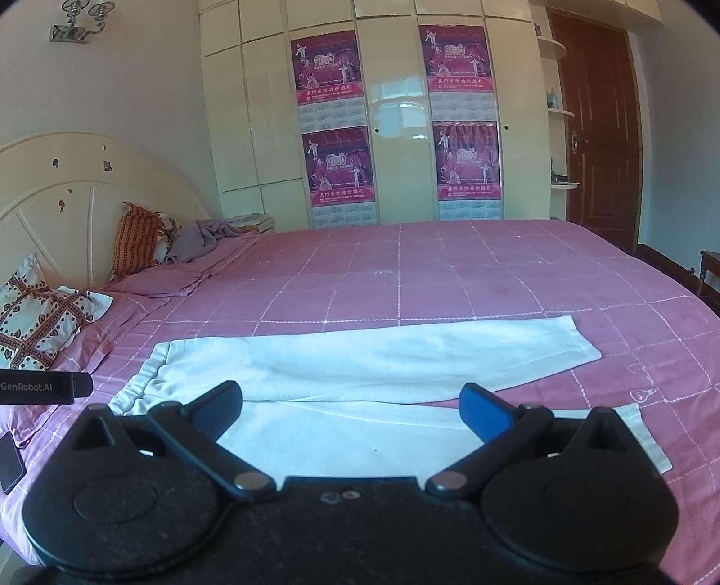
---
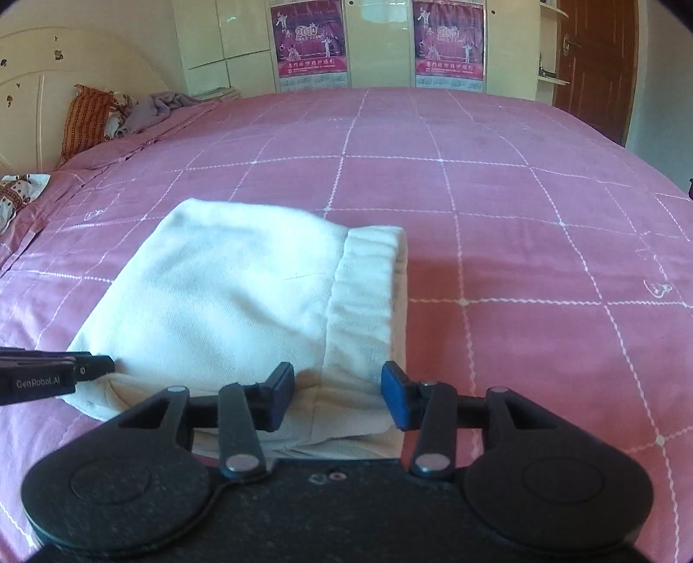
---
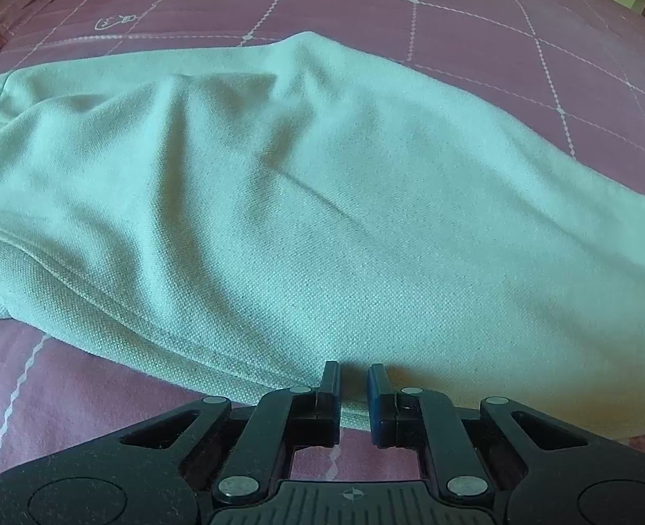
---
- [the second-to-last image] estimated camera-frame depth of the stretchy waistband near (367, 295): 186 millimeters
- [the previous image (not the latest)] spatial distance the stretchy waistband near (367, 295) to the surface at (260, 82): 1909 millimeters
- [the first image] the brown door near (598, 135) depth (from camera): 1886 millimeters
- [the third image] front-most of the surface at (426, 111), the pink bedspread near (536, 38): the surface at (426, 111)
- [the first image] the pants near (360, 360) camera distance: 545 millimeters
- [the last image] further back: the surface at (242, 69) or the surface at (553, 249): the surface at (242, 69)
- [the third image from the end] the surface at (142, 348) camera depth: 685 millimeters
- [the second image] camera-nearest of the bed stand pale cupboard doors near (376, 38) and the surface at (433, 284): the surface at (433, 284)
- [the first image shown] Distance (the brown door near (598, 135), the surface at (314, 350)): 2798 millimeters
